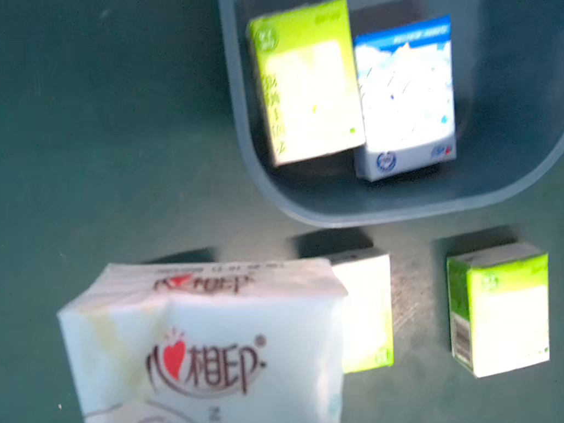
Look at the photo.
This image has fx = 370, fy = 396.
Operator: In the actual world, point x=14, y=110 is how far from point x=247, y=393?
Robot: My estimate is 23.0 cm.
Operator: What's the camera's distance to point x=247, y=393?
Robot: I'd estimate 6.3 cm.
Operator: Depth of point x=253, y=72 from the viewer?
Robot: Around 21.4 cm.
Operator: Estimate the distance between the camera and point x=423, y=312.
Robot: Roughly 28.3 cm from the viewpoint.
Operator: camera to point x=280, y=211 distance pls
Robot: 24.8 cm, roughly.
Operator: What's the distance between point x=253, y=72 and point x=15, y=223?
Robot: Straight line: 17.8 cm.
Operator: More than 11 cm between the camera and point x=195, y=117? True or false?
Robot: True.
